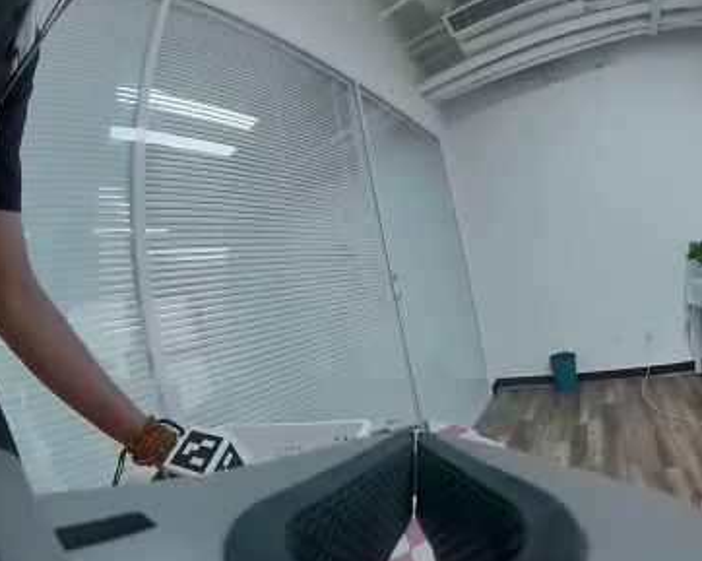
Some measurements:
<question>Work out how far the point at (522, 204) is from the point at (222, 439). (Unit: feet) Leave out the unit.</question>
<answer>8.3</answer>
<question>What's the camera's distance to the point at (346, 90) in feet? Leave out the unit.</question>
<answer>5.1</answer>
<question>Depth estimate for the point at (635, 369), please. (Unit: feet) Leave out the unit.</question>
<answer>5.2</answer>
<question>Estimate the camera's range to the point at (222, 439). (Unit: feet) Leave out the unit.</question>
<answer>1.0</answer>
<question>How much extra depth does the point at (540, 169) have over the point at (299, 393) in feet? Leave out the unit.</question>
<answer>3.3</answer>
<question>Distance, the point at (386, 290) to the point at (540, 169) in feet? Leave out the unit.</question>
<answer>5.7</answer>
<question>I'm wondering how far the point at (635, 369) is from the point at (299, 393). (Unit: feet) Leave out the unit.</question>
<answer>8.2</answer>
